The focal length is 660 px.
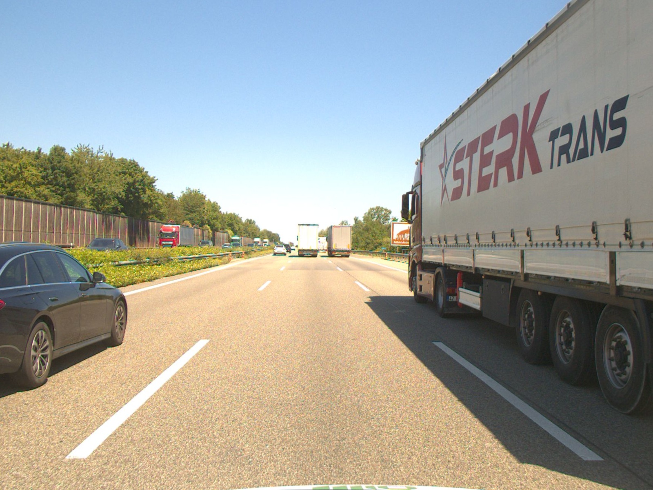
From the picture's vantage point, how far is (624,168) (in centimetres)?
599

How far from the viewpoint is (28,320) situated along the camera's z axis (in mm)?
6648

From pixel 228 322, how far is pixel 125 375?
5.27 m

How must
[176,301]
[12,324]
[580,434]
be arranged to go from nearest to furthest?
1. [580,434]
2. [12,324]
3. [176,301]

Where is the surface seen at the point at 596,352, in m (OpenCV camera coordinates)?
(2.79, 1.06, 6.80)

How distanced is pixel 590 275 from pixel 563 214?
3.13 ft

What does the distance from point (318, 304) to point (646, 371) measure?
1167 centimetres

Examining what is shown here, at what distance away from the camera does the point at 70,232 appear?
7640 centimetres

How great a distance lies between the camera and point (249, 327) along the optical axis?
12.3m

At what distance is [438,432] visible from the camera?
546 centimetres

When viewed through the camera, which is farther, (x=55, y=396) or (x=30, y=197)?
(x=30, y=197)

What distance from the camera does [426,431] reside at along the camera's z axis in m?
5.51

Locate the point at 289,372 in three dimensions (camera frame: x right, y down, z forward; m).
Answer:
(-0.44, 1.47, 7.97)

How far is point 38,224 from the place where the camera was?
67.2 meters

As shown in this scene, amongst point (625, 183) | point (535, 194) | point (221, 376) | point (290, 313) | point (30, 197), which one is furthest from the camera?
point (30, 197)

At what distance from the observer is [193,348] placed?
9658 mm

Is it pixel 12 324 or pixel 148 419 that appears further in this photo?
pixel 12 324

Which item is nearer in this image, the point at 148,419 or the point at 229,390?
the point at 148,419

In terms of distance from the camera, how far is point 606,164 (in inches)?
250

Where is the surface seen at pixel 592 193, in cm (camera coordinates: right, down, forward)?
(269, -49, 666)

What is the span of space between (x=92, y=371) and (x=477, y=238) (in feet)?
21.7

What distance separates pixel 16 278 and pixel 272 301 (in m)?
11.3

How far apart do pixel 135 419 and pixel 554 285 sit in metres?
4.90
